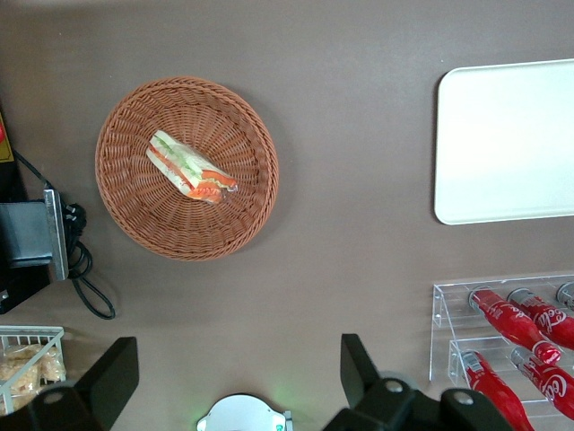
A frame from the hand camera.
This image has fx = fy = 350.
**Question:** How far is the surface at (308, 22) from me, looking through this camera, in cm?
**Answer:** 55.0 centimeters

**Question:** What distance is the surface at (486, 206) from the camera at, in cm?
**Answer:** 63.2 centimeters

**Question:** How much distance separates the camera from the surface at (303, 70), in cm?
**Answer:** 56.8 centimeters

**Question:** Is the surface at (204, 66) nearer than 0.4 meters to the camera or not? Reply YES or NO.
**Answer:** NO

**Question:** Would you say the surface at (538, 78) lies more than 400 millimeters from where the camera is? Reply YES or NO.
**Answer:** YES

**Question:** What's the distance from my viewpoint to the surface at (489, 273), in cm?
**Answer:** 67.1 centimeters

